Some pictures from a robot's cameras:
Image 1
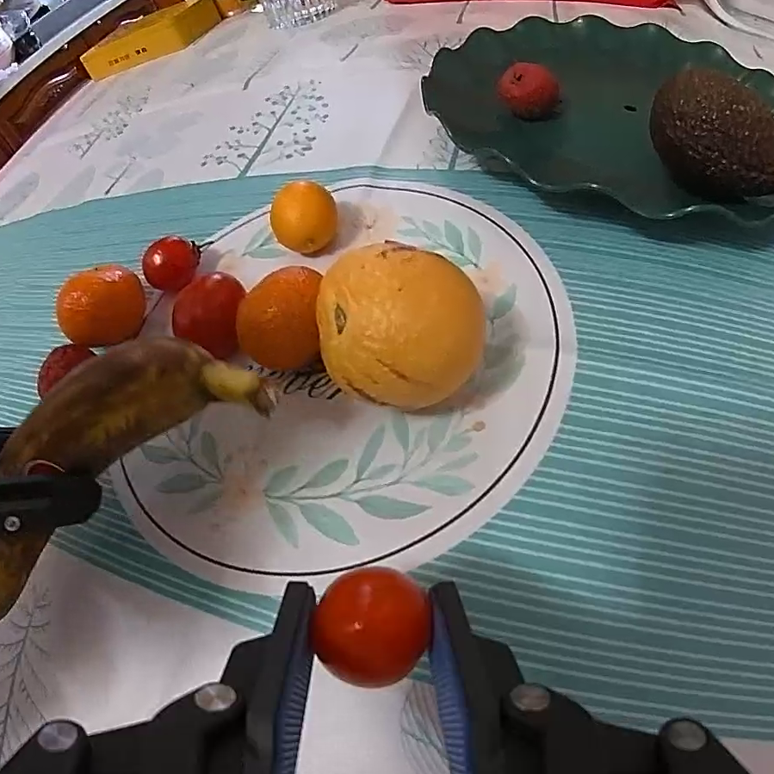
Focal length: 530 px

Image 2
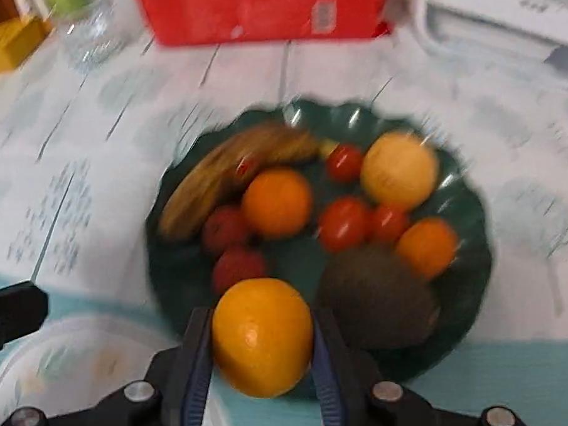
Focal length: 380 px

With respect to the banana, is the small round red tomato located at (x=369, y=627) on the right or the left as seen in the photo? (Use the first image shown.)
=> right
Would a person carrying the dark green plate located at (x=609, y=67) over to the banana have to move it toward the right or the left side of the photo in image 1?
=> left
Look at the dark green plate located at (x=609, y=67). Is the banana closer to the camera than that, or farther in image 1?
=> closer
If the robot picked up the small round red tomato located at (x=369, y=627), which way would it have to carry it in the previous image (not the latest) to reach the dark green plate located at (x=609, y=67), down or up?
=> up
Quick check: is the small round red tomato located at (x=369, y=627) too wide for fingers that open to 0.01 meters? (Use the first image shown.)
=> Yes
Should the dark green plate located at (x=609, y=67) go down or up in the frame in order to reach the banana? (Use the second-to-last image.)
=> down
